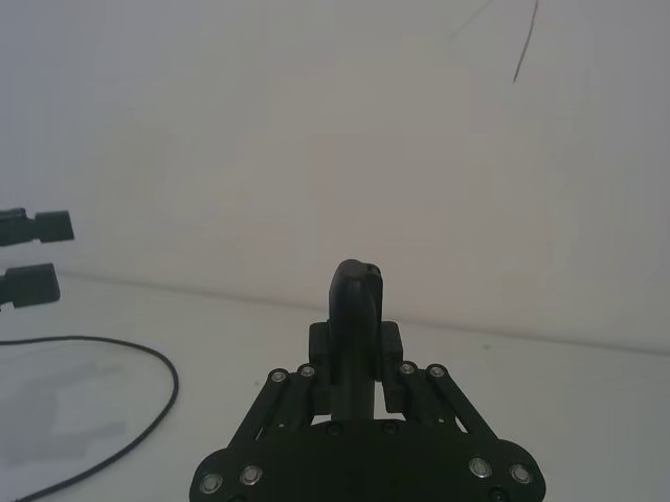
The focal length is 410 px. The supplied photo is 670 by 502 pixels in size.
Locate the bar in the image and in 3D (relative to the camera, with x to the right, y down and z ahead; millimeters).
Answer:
(356, 303), at (9, 19, 153)

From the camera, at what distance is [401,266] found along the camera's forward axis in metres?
0.533

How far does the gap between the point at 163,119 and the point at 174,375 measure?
31.3 cm

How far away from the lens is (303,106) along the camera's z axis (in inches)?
18.51

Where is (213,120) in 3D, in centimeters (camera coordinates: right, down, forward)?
(-14.6, -15.9, 50.0)

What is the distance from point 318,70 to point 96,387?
39.5 centimetres

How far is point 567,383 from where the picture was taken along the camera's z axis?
0.430m

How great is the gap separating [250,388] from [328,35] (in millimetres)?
375

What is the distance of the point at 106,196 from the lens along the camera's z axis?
570 mm

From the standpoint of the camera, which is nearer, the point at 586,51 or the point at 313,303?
the point at 586,51

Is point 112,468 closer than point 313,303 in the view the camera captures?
Yes

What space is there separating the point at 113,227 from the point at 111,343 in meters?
0.207

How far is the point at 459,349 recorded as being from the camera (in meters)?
0.472

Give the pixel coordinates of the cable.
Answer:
(175,386)

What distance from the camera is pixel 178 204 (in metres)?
0.561

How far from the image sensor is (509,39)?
41.6 centimetres

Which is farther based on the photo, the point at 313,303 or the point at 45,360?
the point at 313,303

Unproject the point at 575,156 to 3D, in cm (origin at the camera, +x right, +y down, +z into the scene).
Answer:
(25.9, -10.2, 43.7)

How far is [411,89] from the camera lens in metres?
0.442
